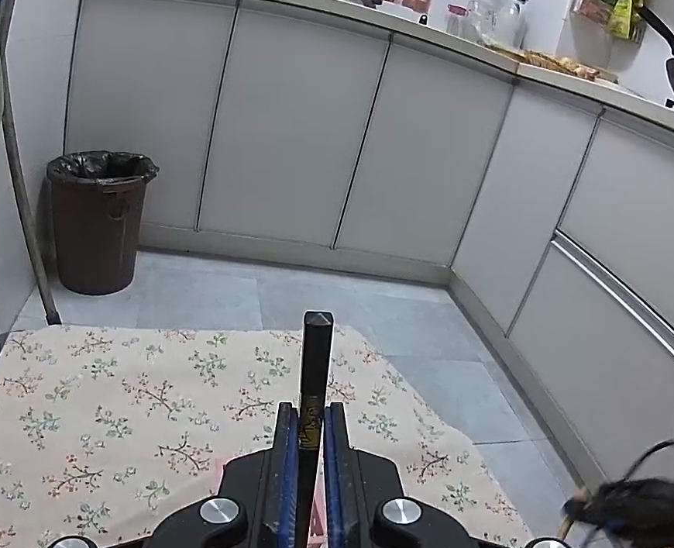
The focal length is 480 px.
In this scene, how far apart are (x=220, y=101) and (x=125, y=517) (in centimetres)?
103.6

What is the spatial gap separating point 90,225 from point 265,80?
0.56 metres

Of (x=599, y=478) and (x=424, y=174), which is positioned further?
(x=424, y=174)

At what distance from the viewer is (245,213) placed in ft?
4.32

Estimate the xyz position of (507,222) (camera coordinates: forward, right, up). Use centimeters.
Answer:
(127.0, 47.7, 14.8)

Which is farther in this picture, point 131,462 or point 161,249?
point 161,249

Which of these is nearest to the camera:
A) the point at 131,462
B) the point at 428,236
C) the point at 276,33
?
the point at 131,462

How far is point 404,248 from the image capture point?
148.1cm

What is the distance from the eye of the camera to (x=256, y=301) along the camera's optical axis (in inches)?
48.72

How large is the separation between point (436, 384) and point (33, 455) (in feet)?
3.03

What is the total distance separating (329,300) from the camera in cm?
134.0

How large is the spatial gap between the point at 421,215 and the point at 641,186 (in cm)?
71.0

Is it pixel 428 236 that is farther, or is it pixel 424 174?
pixel 428 236

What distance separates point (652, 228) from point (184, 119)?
1117 millimetres

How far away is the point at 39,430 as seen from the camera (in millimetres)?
400

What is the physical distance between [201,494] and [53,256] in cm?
95.8

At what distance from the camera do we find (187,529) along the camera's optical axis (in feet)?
0.22

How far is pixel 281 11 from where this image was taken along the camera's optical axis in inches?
41.77

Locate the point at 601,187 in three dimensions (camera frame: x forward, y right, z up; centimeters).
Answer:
(94.0, 59.2, 19.8)

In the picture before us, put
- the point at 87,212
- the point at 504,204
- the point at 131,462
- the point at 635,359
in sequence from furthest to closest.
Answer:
the point at 504,204 > the point at 87,212 > the point at 635,359 > the point at 131,462

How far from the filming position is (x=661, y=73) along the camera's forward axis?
1.28 meters

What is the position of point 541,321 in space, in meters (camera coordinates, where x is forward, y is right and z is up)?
(1.099, 0.504, -0.111)

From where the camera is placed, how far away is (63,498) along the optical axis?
34.8cm
